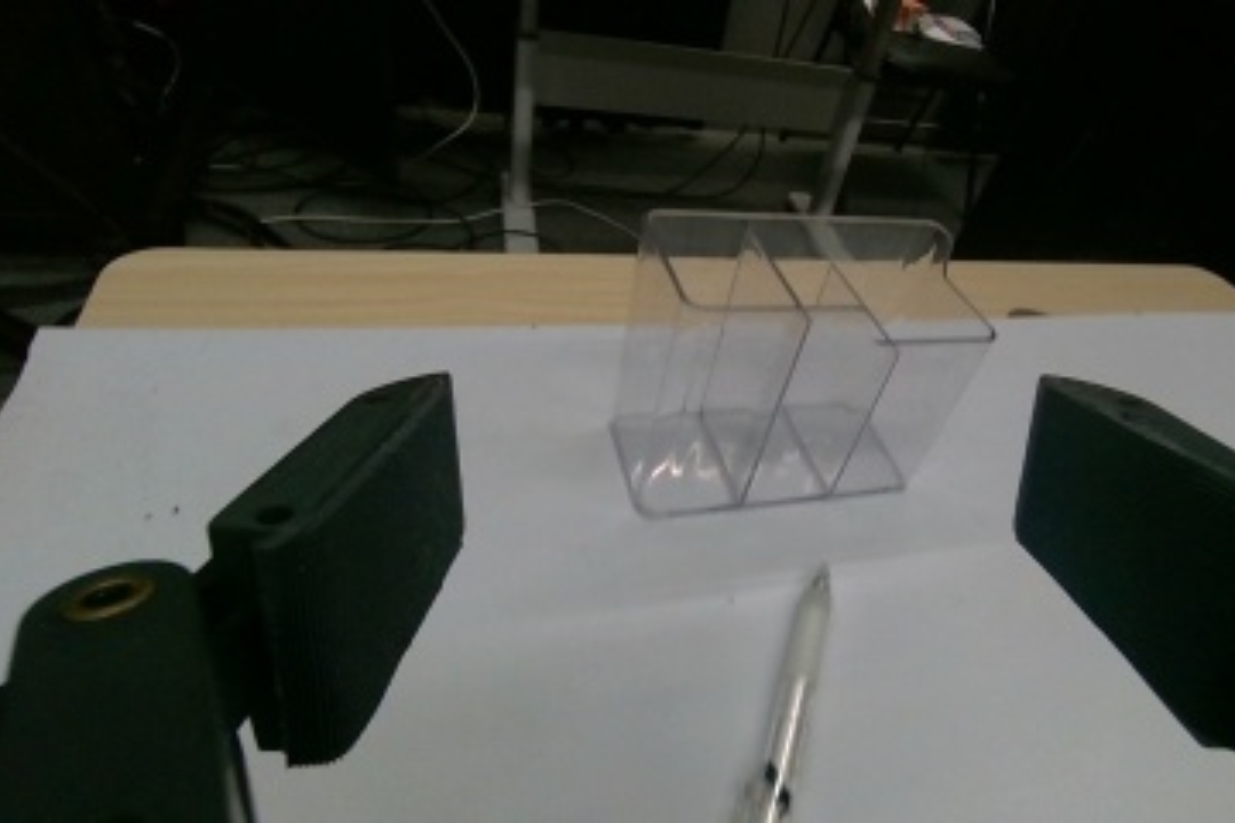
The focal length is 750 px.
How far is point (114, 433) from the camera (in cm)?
27.3
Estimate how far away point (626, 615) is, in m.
0.26
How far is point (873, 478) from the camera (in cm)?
31.9
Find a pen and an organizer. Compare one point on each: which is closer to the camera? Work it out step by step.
Pen: pixel (770, 786), depth ≈ 22.1 cm
Organizer: pixel (807, 341), depth ≈ 24.9 cm
Compare the depths: 22.1 < 24.9
Closer to the camera: pen
